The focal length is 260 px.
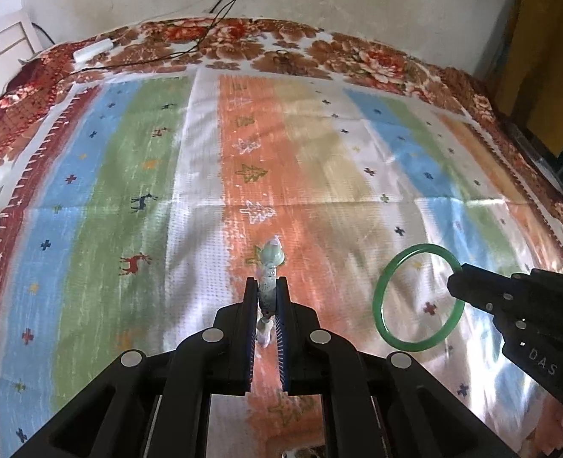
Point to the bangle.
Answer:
(378, 304)

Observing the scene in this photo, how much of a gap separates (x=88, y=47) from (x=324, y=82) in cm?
78.8

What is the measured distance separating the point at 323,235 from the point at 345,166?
147 mm

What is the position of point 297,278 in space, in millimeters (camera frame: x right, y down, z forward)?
(17, 52, 274)

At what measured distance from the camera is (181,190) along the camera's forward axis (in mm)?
313

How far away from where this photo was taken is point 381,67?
0.742 metres

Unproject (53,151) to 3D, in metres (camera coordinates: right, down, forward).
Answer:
(-0.396, -0.135, 0.311)

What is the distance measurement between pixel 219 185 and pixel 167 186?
6.9 centimetres

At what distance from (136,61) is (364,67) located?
714 millimetres

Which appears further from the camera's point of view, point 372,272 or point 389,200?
point 389,200

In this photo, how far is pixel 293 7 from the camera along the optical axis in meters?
0.684

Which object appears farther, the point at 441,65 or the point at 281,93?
the point at 441,65

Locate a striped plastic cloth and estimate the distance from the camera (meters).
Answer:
[175, 197], 0.304 meters

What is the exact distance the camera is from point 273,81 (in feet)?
1.821

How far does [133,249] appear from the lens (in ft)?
0.821

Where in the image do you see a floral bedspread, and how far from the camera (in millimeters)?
(367,53), 744 millimeters

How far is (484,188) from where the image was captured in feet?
1.573

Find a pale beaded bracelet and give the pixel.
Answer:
(270, 259)

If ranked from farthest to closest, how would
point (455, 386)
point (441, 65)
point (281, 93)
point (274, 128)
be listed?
point (441, 65) → point (281, 93) → point (274, 128) → point (455, 386)

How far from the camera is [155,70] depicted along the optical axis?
1.712 ft

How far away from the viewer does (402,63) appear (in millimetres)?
760
